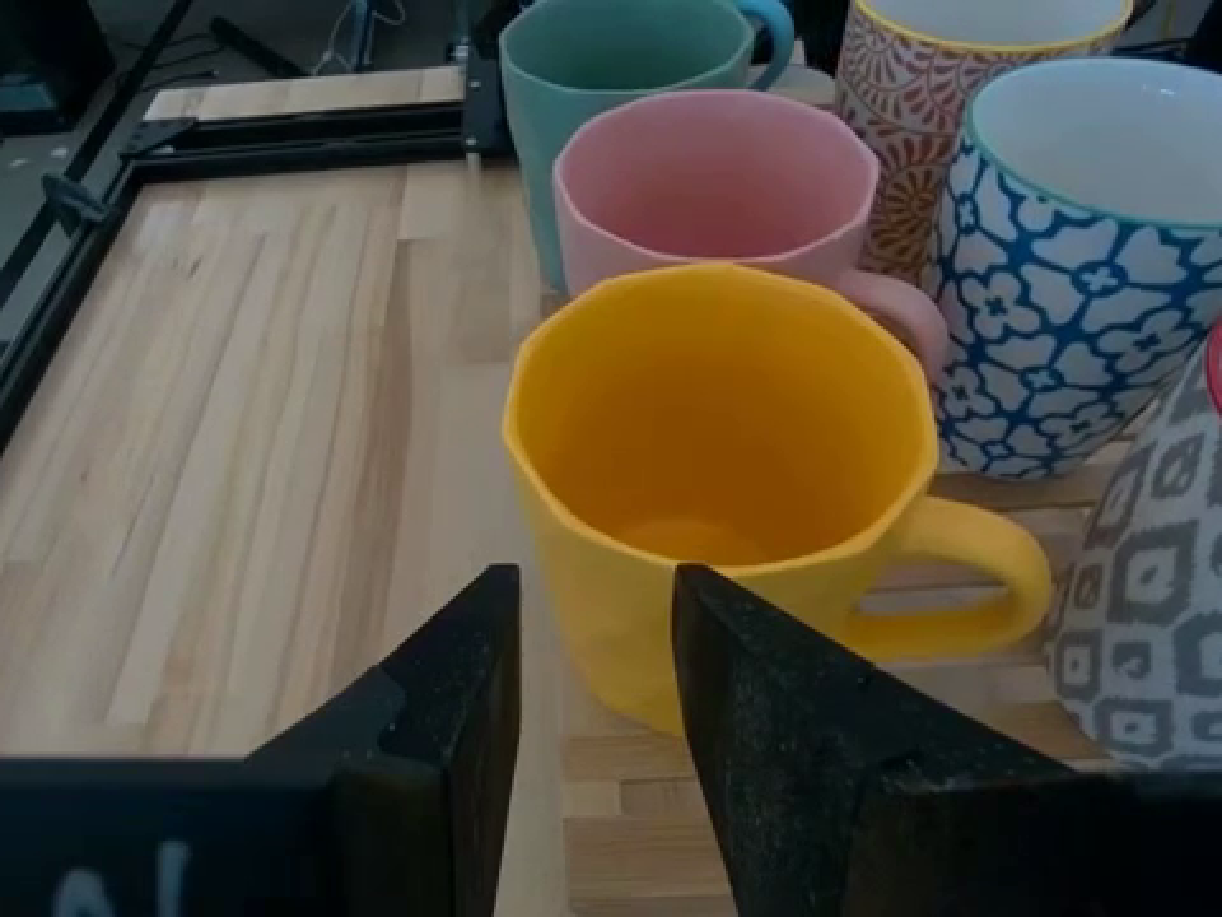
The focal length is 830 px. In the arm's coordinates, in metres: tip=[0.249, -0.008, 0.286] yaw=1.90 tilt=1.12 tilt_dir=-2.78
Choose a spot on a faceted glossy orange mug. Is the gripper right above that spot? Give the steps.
Faceted glossy orange mug: at (734, 485)
Spot straight below the gripper: below the picture
Gap right in the picture: about 0.040 m
Gap up in the picture: about 0.099 m
Picture right, in the arm's axes = (cos(yaw), sin(yaw)) = (cos(1.90), sin(1.90)) = (-0.323, 0.946)
Picture up, in the arm's axes = (-sin(yaw), cos(yaw)) = (-0.946, -0.323)
Move = gap right * picture right + gap up * picture up = 0.040 * (-0.323, 0.946) + 0.099 * (-0.946, -0.323) = (-0.107, 0.006) m
New position = tip + move = (0.249, -0.008) + (-0.107, 0.006) = (0.142, -0.002) m
Distance to move = sqrt((-0.107)^2 + 0.006^2) = 0.107 m
Lined up (within 0.02 m)? 0.107 >= 0.02, so no
